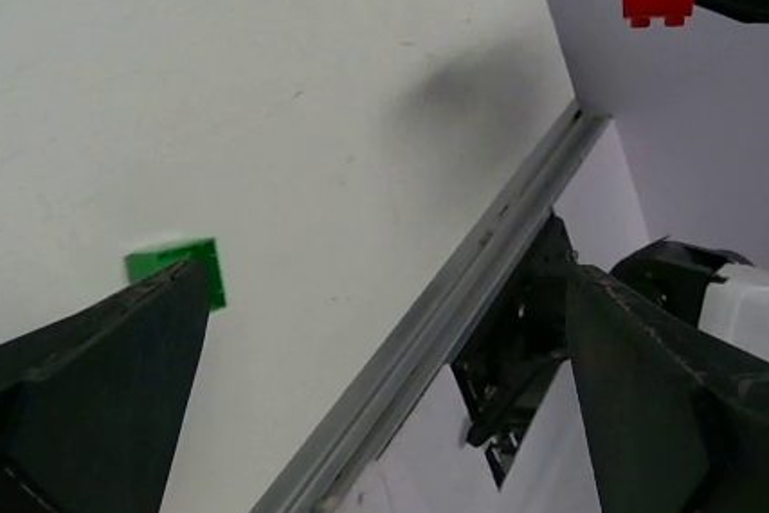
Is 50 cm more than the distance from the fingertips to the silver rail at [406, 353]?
Yes
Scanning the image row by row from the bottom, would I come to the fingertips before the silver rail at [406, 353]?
No
